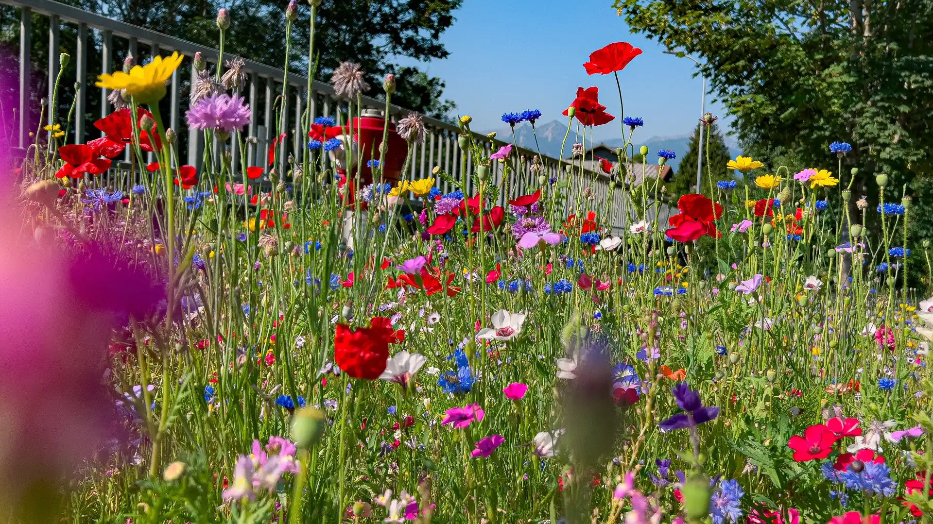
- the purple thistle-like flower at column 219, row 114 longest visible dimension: 48mm
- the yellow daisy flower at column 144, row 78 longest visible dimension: 54mm
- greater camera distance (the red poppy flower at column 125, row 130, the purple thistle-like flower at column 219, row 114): the red poppy flower
